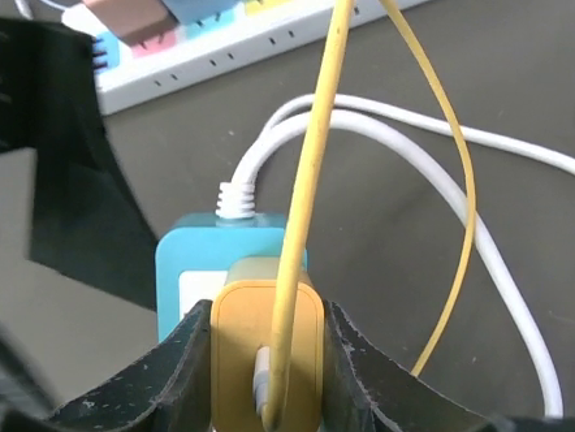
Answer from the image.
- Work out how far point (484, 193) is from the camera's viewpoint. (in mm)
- roughly 277 millimeters
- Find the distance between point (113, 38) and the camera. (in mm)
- roughly 353 millimeters
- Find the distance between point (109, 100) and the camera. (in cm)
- roughly 35.8 centimeters
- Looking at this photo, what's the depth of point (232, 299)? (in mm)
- roughly 122 millimeters
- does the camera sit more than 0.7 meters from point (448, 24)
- nope
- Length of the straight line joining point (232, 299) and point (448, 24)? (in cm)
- roughly 25.6 centimeters
